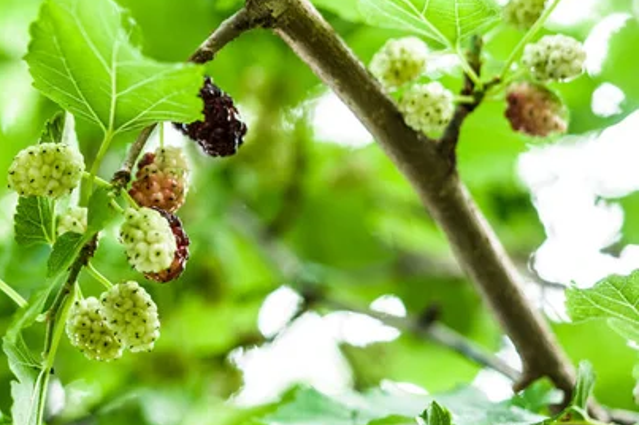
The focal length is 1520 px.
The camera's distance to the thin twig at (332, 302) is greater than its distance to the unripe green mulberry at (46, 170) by 168 mm.
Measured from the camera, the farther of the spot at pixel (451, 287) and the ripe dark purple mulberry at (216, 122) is the spot at pixel (451, 287).
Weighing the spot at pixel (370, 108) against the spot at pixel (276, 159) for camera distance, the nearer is the spot at pixel (370, 108).
